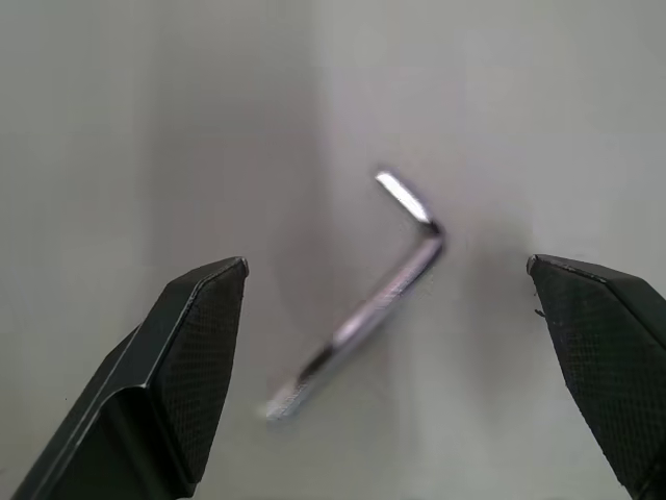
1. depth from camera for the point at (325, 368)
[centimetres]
10.7 centimeters
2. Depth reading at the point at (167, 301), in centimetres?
7.0 centimeters
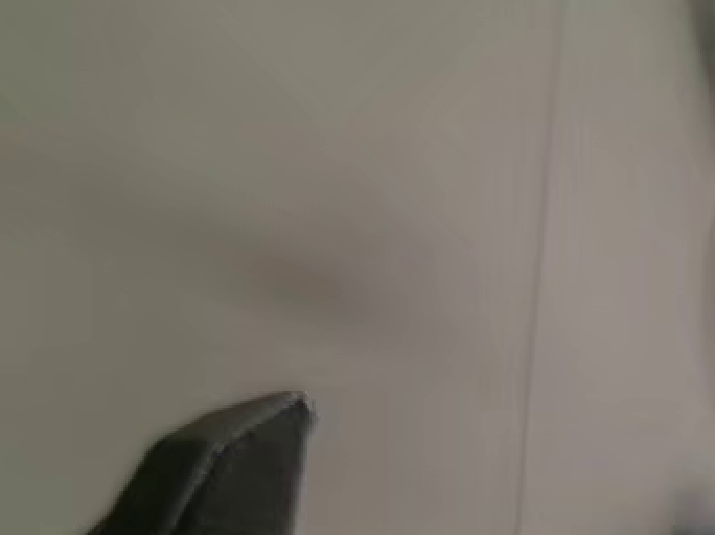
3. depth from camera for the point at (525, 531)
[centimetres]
27.6 centimeters
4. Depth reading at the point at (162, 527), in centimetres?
6.7 centimeters
